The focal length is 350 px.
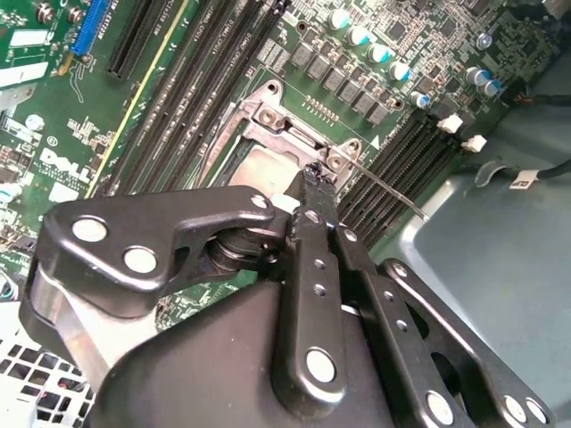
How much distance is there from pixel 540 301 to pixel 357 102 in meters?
0.123

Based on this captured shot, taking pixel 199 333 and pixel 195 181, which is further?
pixel 195 181

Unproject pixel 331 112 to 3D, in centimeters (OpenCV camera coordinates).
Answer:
(2.6, -5.4, 19.2)

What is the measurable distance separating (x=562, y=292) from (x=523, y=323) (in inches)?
0.76

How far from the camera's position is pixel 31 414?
22.9cm

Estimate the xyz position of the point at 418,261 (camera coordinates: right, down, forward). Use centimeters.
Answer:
(8.0, 3.0, 21.0)

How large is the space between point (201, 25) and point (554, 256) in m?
0.187

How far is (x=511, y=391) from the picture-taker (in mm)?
85

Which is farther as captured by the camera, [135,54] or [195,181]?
[195,181]

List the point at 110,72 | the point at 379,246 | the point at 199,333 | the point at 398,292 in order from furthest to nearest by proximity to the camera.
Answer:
the point at 379,246
the point at 110,72
the point at 398,292
the point at 199,333

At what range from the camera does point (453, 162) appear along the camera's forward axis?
8.33 inches

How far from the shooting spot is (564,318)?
133 mm

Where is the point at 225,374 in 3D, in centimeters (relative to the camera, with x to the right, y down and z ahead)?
(-1.0, 2.8, 6.0)

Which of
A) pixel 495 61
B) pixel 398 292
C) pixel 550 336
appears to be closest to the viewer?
pixel 398 292

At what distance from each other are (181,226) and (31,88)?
0.121 meters

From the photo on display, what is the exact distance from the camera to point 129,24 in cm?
15.6

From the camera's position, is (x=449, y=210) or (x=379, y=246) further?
(x=379, y=246)

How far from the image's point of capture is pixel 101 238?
0.226 feet

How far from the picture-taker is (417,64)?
18.4 cm

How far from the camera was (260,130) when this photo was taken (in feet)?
0.608

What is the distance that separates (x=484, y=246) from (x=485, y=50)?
4.07 inches

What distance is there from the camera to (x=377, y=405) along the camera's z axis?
6.9 centimetres

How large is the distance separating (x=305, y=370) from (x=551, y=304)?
130mm
